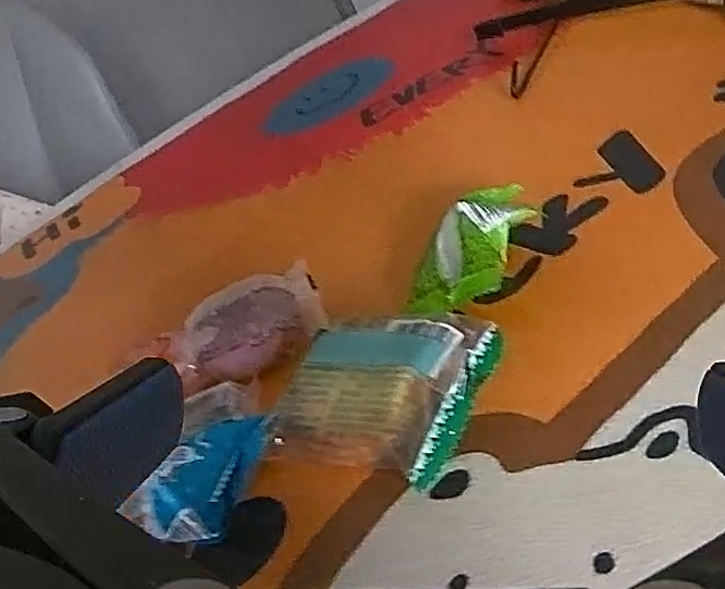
Determine whether the surface at (650, 442) is positioned at a distance of less than 30 cm from the camera. Yes or no? Answer: Yes.
What's the 3D distance the teal cracker pack located at (379, 390) to the surface at (158, 113) (centimeters)? A rough figure will do. Answer: 188 cm.
Please compute the straight-line distance between the surface at (38, 60) and the surface at (498, 560). In centimeters, please. A rough figure will do. Answer: 104 cm.
